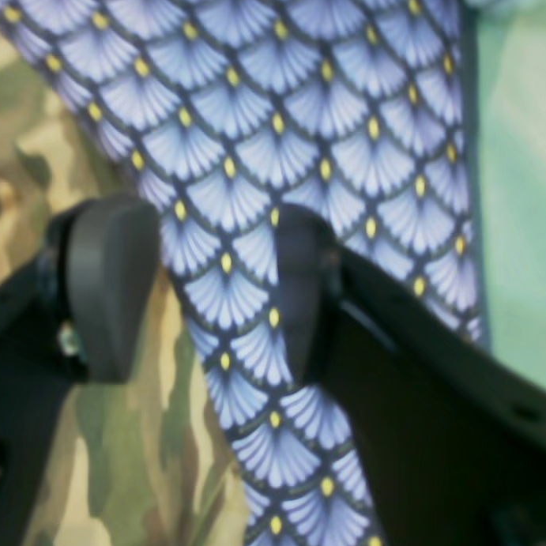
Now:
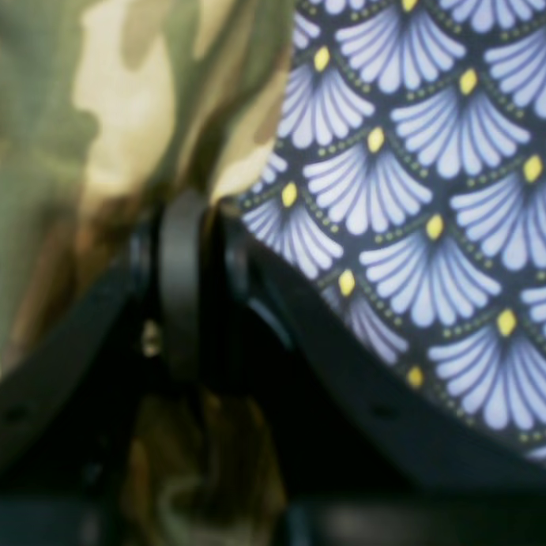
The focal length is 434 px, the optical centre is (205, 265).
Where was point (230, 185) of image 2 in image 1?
hidden
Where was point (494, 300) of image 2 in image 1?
[249, 419]
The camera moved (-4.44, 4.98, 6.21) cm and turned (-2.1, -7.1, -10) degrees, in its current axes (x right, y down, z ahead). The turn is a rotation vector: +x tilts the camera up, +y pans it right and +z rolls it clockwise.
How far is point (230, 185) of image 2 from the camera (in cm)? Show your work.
In image 1: hidden, so can't triangulate
Depth by eye ≈ 11.1 cm
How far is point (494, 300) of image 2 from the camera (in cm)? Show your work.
In image 1: (249, 419)
Lens distortion: small
Without the rotation = (249, 419) rotated by (2.1, 7.1, 10) degrees = (277, 414)
Shift in x = 277 - 494 = -217 px
Pixels from centre = 277 - 205 = 72 px
Depth = (focal length · move right - pixels from centre · move ahead) / shift = (434 · (-4.44) - 72 · 6.21) / (-217) = (-1926.96 - 447.12) / (-217) = -2374.08 / (-217) = 10.9 cm
